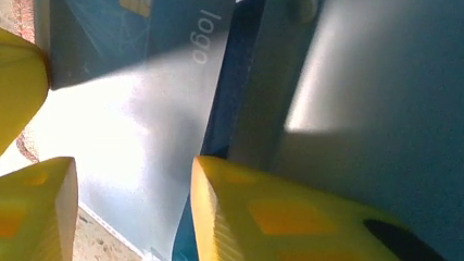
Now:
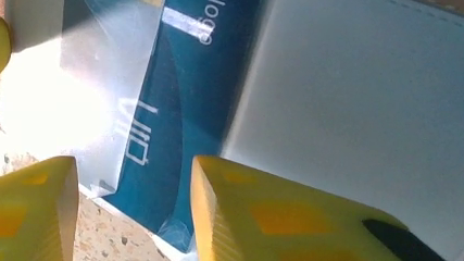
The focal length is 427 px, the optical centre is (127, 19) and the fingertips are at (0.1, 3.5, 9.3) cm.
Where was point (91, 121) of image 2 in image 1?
[120, 158]
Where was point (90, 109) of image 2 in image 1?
[119, 144]
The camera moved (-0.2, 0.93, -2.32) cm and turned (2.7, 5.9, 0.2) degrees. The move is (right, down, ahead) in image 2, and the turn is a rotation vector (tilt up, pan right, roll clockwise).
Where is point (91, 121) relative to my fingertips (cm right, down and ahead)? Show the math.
Same point in image 1: (120, 158)
Lens distortion: small
Corrected for the turn = (120, 158) rotated by (-2.7, -5.9, -0.2) degrees = (76, 182)
Parallax in y = 182 - 121 = 61 px
Pixels from centre = 182 - 19 = 163 px
Depth = (focal length * move down - pixels from centre * move ahead) / parallax = (427 * 0.93 - 163 * (-2.32)) / 61 = (397.11 - (-378.16)) / 61 = 775.27 / 61 = 12.7 cm
Right of the camera = (x - centre x) * depth / focal length = (91 - 127) * 12.7 / 427 = -1.1 cm
Down from the camera = (y - centre y) * depth / focal length = (121 - 19) * 12.7 / 427 = 3.0 cm
From the fingertips = (right, down, depth) - fingertips = (-1.1, 3.0, 12.7) - (0.1, 3.5, 9.3) = (-1.2, -0.5, 3.4) cm
Would closing now pinch that exact spot? no
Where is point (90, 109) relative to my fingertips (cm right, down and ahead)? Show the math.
Same point in image 1: (119, 144)
Lens distortion: small
Corrected for the turn = (119, 144) rotated by (-2.7, -5.9, -0.2) degrees = (75, 167)
Parallax in y = 167 - 109 = 58 px
Pixels from centre = 167 - 19 = 148 px
Depth = (focal length * move down - pixels from centre * move ahead) / parallax = (427 * 0.93 - 148 * (-2.32)) / 58 = (397.11 - (-343.36)) / 58 = 740.47 / 58 = 12.8 cm
Right of the camera = (x - centre x) * depth / focal length = (90 - 127) * 12.8 / 427 = -1.1 cm
Down from the camera = (y - centre y) * depth / focal length = (109 - 19) * 12.8 / 427 = 2.7 cm
From the fingertips = (right, down, depth) - fingertips = (-1.1, 2.7, 12.8) - (0.1, 3.5, 9.3) = (-1.2, -0.8, 3.5) cm
Would closing now pinch that exact spot? no
